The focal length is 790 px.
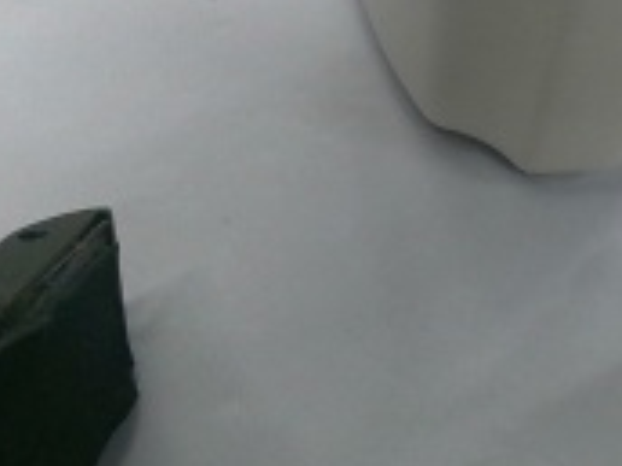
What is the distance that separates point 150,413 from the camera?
0.103 m

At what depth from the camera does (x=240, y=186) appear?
11.8 centimetres

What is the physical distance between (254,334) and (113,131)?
40 millimetres

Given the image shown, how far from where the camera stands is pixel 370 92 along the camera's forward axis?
0.408ft

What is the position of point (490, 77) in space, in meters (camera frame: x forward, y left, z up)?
(0.103, -0.024, 0.021)

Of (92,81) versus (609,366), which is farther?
(92,81)

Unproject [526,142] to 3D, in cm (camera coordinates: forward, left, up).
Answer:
(11.0, -3.1, 1.3)

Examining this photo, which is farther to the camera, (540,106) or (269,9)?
(269,9)

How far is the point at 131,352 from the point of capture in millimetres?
107

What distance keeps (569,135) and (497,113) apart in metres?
0.010

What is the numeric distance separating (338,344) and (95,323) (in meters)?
0.033

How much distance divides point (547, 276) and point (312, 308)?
0.033 m

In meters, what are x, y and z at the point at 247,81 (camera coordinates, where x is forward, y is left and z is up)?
(0.127, 0.010, 0.024)

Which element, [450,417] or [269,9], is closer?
[450,417]

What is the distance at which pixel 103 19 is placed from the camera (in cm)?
13.4

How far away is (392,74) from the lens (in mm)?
126

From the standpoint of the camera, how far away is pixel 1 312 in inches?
2.87

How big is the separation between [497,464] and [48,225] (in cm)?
6.1

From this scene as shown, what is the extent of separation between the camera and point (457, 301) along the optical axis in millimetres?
107

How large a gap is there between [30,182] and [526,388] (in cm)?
7.7

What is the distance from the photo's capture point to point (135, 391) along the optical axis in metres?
0.105
